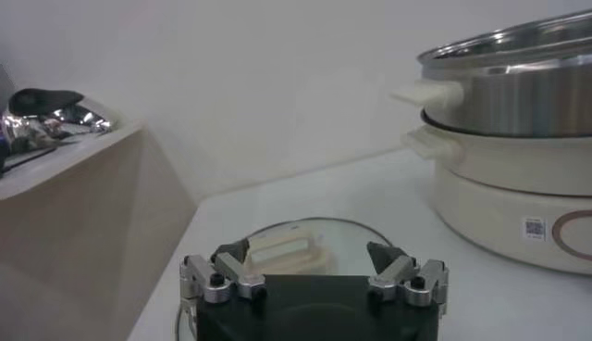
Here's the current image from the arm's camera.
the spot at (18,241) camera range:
75.0 centimeters
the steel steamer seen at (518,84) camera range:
24.8 centimeters
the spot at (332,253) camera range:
41.5 centimeters
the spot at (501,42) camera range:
43.1 centimeters
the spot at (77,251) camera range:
76.8 centimeters
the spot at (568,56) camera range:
22.2 centimeters
